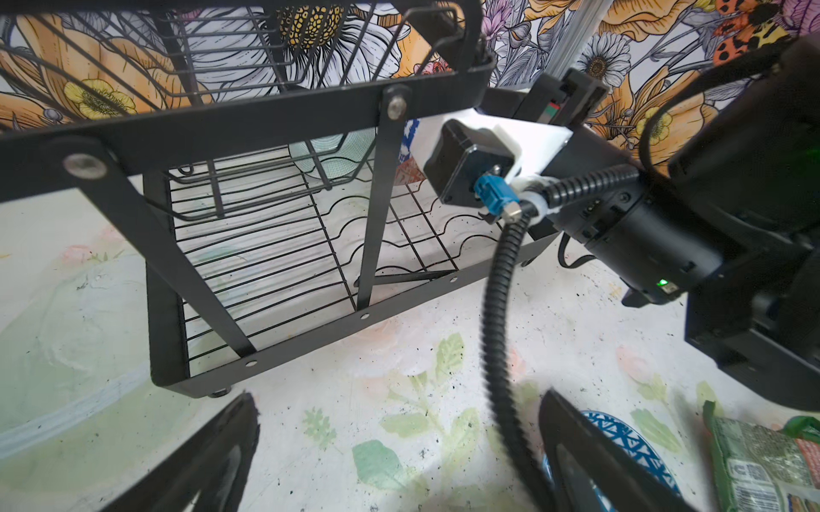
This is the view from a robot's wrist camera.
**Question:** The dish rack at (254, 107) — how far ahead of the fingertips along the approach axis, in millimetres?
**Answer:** About 38 millimetres along the axis.

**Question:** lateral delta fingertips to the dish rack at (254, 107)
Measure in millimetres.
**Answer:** It comes to 44 millimetres to the left.

